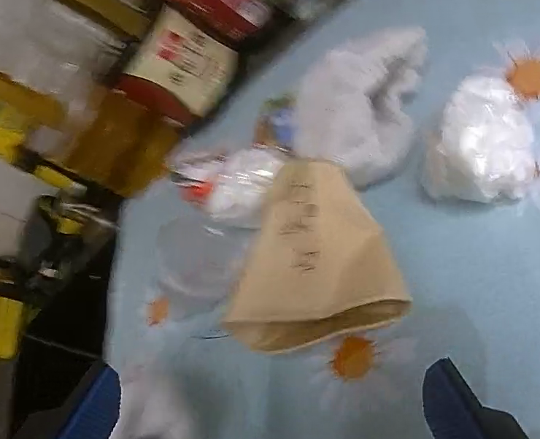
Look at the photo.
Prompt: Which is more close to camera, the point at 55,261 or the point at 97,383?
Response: the point at 97,383

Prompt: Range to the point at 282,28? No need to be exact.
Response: 38 centimeters

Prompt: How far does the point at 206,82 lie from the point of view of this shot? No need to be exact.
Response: 37 centimeters

